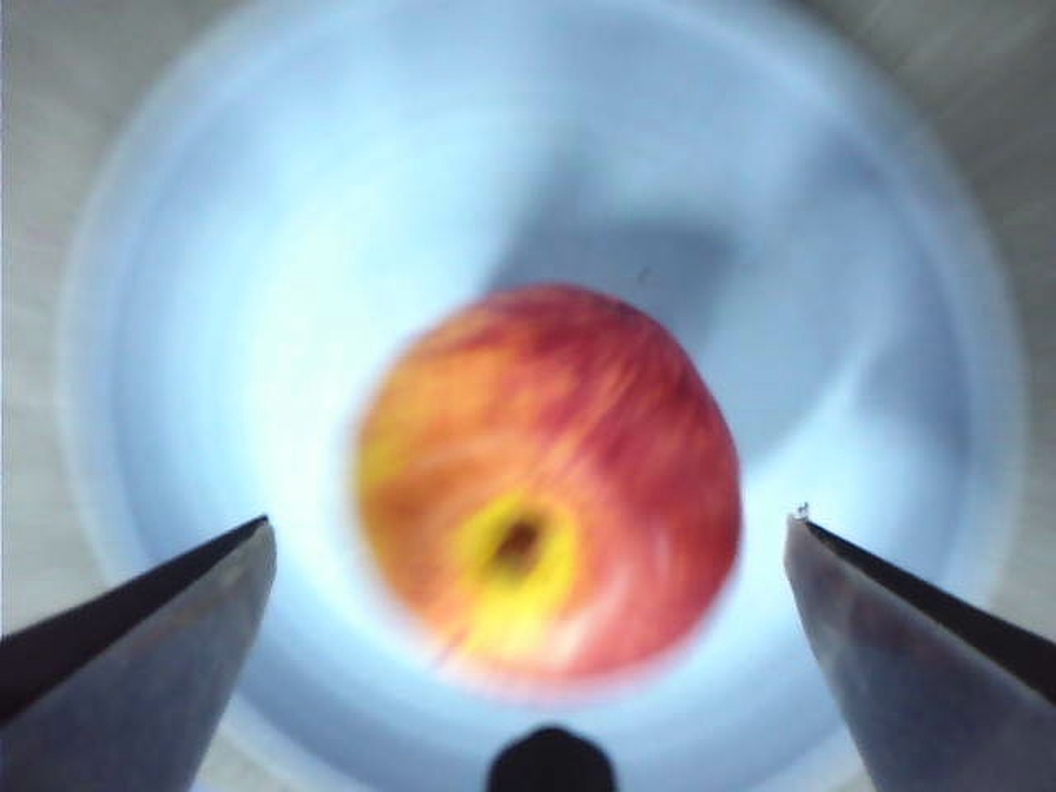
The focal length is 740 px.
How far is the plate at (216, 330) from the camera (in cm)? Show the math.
Actual size ≈ 23.8 cm
Edges: (58, 396), (1023, 396)
Size in pixels = 1023 - 58 = 965 px
Depth = focal length · actual size / size in pixels = 740 · 23.8 / 965 = 18.3 cm
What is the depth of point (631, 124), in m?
0.16
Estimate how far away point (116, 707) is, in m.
0.09
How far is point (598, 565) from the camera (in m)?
0.12
